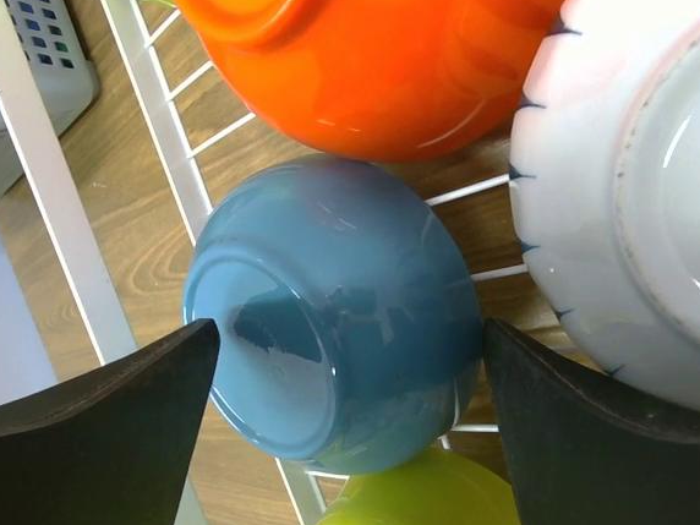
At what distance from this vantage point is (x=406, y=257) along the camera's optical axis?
13.3cm

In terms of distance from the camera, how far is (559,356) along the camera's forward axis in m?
0.11

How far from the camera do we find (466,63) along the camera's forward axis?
105 millimetres

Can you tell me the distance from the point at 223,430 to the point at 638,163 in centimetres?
34.3

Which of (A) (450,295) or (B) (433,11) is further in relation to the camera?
(A) (450,295)

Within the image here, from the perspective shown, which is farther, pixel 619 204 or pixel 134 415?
pixel 134 415

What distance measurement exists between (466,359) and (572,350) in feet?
0.21

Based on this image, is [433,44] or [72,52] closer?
[433,44]

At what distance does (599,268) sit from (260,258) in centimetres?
8.7

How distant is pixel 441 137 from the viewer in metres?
0.13

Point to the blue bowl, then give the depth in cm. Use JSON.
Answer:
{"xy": [334, 321], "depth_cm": 12.6}

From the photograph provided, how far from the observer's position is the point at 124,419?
96 millimetres

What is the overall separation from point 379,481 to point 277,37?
0.466 ft

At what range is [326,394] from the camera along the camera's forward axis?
0.13 metres

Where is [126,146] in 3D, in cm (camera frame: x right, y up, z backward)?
(-15.2, 7.9, -33.2)

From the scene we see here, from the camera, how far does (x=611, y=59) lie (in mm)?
73

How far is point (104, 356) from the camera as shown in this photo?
0.582ft

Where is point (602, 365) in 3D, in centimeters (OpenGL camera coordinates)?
(5.0, -2.0, -9.3)
